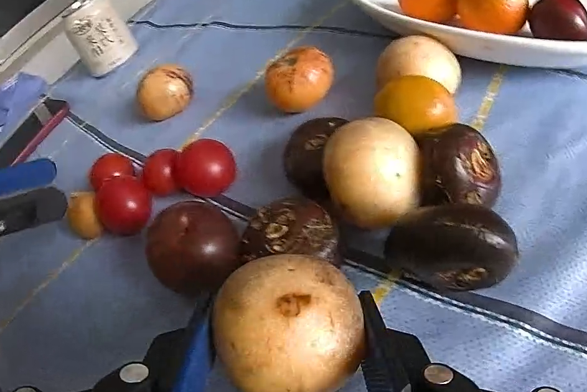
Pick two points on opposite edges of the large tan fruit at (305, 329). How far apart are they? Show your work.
Physical span ≈ 4.2 cm
Edge pixels: (214, 337), (363, 324)
Apparent span = √((363 - 214)² + (337 - 324)²) = 150 px
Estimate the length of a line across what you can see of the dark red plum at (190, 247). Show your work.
Physical span ≈ 3.9 cm
Edge pixels: (158, 280), (225, 214)
Apparent span = √((225 - 158)² + (280 - 214)²) = 94 px
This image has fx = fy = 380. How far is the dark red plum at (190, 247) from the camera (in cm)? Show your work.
Depth = focal length · physical span / apparent span = 380 · 3.9 / 94 = 15.8 cm
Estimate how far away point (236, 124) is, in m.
0.240
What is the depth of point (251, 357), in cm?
9.4
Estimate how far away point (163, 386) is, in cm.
7.4
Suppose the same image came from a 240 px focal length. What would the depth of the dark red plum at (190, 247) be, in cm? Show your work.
Depth = focal length · physical span / apparent span = 240 · 3.9 / 94 = 10.0 cm
